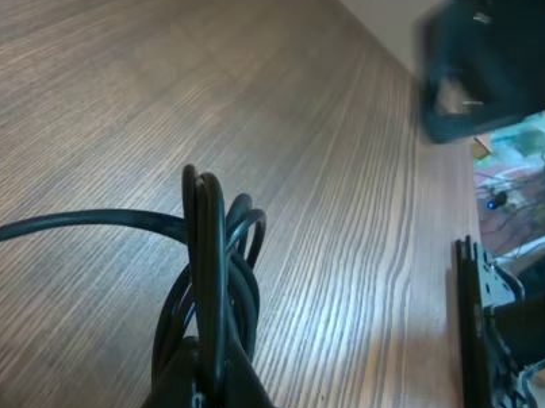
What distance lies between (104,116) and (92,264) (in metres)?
0.123

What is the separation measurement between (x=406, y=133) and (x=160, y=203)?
0.488m

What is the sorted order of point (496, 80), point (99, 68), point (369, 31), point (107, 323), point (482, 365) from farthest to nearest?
point (369, 31) > point (482, 365) > point (99, 68) > point (107, 323) > point (496, 80)

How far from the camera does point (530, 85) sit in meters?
0.174

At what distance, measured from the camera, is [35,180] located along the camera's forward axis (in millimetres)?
257

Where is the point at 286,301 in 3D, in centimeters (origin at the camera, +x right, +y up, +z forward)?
(0.9, -7.7, 34.8)

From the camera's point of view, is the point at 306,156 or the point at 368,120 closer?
the point at 306,156

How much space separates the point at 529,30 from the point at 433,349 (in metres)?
0.350

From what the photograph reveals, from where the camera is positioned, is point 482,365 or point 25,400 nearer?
point 25,400

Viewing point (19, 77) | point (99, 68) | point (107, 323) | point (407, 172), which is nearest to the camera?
point (107, 323)

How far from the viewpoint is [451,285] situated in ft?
1.763

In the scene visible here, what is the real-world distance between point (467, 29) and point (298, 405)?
0.248 metres

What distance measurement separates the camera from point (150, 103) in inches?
14.23

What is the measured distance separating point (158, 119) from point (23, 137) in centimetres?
11.6

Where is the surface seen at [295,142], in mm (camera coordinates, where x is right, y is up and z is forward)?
(23, 66, 478)

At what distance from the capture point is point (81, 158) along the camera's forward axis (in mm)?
288

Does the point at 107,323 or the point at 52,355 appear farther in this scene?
the point at 107,323

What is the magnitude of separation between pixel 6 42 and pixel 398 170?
48.1 cm

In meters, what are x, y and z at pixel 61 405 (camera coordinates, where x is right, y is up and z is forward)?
(-0.105, -0.101, 0.206)

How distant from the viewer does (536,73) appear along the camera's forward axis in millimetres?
172

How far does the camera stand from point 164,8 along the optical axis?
448 mm

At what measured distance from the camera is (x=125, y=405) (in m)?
0.227

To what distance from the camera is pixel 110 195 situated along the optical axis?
0.288m
